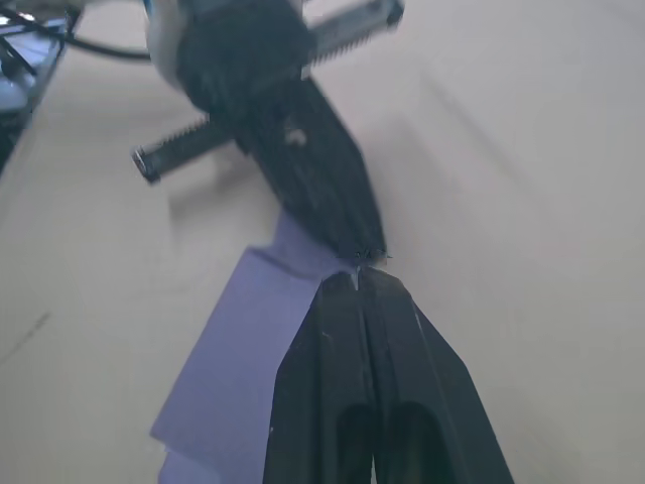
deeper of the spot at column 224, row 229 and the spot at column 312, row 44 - The spot at column 224, row 229.
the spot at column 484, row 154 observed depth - 189 mm.
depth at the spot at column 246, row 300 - 145 mm.
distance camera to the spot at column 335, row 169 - 138 mm.
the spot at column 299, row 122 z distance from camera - 141 mm.
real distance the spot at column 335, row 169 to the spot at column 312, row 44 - 45 mm.
